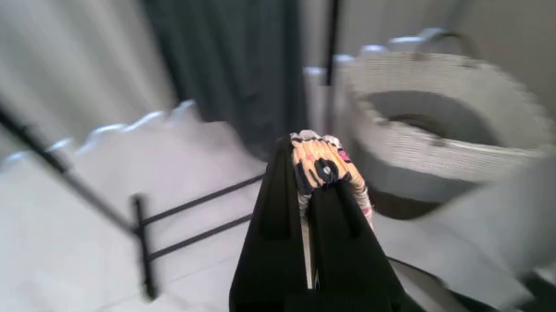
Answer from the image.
**Question:** How far from the camera would you say point 49,277 is in centimeters? Answer in a sentence.
**Answer:** In camera coordinates, point 49,277 has a depth of 100.2 cm.

**Question:** Of point 32,152 and point 215,159, which is a longer way from the camera? Answer in a sentence.
**Answer:** Comparing how far point 32,152 and point 215,159 are from the camera, the farther is point 215,159.

**Question:** closest to cam between point 454,73 and point 70,106? Answer in a sentence.
**Answer:** Looking at point 454,73 and point 70,106, what sits nearer the lens is point 454,73.

**Question:** What's the 3D distance point 215,159 to point 164,193 in centimeters? Answer in a sentence.
**Answer:** The distance of point 215,159 from point 164,193 is about 24.4 cm.

